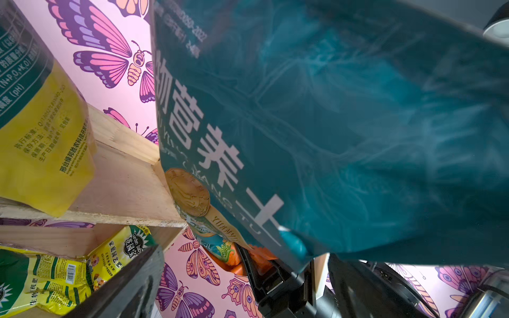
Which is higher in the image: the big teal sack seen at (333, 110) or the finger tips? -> The big teal sack seen at (333, 110).
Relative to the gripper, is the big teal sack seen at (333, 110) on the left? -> No.
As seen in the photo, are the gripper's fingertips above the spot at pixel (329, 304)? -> Yes.
